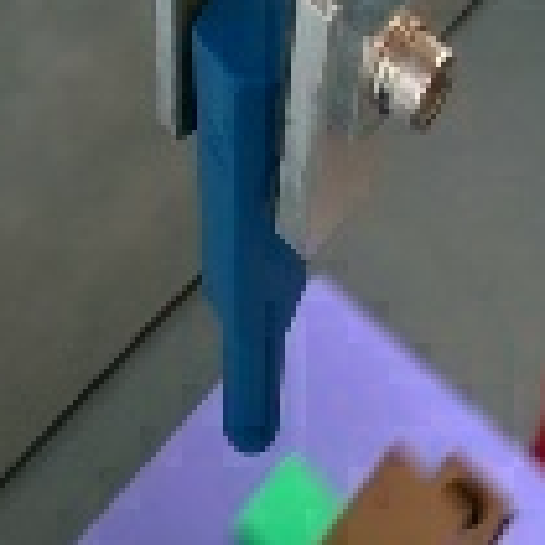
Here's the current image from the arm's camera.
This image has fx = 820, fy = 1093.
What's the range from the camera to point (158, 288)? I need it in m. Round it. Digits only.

0.47

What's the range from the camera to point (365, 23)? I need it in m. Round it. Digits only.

0.11

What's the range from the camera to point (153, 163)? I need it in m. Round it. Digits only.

0.47

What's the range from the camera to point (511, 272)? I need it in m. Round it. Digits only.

0.51

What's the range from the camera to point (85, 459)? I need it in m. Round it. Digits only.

0.43

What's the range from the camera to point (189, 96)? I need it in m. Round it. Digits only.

0.15

